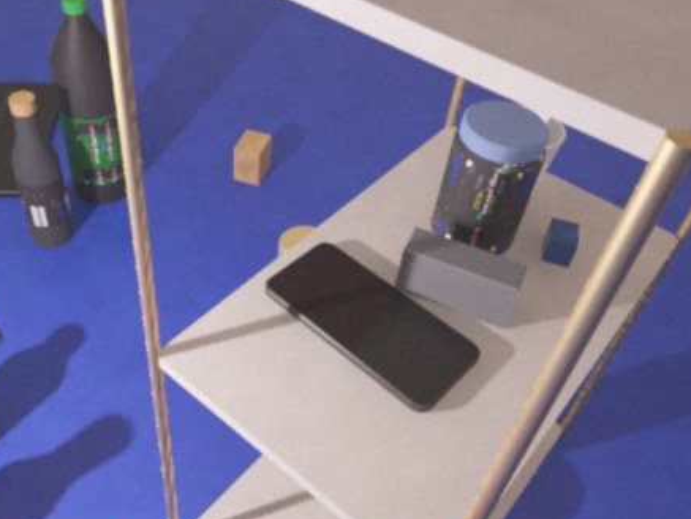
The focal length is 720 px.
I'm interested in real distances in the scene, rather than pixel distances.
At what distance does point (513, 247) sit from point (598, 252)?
0.240ft

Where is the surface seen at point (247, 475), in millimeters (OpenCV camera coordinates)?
(-107, 234, 783)

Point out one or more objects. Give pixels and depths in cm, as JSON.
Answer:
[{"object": "phone", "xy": [373, 325], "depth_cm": 53.4}, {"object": "bottle", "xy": [87, 105], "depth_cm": 93.8}]

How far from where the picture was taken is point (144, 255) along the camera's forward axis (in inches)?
16.74

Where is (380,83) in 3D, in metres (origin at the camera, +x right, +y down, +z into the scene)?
(0.067, -0.340, 1.388)

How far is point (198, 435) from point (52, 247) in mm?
371

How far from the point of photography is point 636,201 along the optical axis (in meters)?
0.208

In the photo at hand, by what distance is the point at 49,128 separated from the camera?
45.67 inches

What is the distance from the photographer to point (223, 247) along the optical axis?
1033 mm

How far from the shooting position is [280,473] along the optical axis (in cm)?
79.0

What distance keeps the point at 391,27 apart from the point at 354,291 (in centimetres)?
33.9

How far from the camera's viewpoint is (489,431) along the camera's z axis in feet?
1.619

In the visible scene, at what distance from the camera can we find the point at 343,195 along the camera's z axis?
1.144 meters

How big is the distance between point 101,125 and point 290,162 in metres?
0.329

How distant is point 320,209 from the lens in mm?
1114
